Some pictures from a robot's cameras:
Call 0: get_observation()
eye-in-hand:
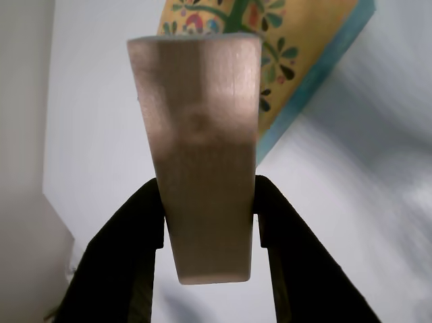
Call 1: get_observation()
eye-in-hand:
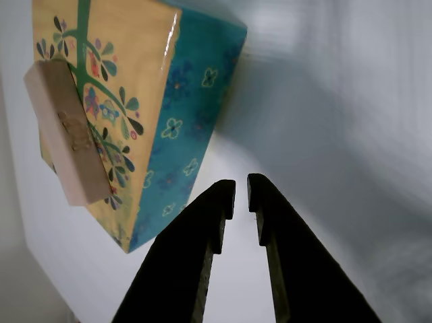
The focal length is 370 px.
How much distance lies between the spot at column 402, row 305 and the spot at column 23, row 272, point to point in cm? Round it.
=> 60 centimetres
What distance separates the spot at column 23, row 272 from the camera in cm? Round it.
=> 51 centimetres
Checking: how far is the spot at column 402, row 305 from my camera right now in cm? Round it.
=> 15 centimetres
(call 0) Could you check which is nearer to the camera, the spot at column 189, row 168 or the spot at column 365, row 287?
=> the spot at column 189, row 168
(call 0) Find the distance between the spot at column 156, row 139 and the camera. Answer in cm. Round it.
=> 9 centimetres
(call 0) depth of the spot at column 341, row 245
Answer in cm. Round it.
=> 24 centimetres
